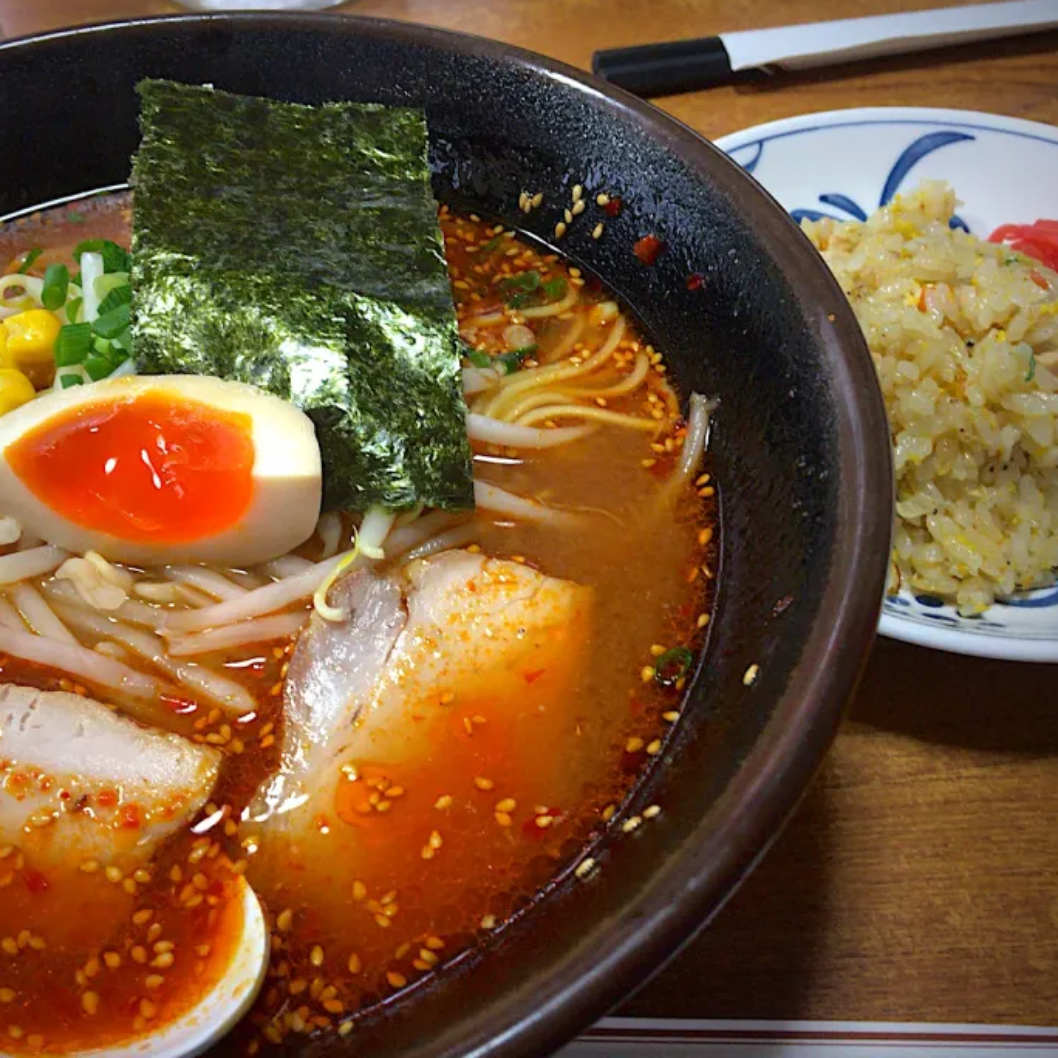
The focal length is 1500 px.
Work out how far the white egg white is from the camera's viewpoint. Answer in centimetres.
approximately 22.5 cm
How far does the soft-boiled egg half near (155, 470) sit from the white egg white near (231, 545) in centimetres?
approximately 1.6 cm
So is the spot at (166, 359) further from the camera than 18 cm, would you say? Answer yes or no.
yes
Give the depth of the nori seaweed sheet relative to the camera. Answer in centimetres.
approximately 23.4 cm
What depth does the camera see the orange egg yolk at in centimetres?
approximately 22.2 cm
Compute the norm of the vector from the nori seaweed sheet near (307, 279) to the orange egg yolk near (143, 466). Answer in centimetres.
approximately 3.9 cm
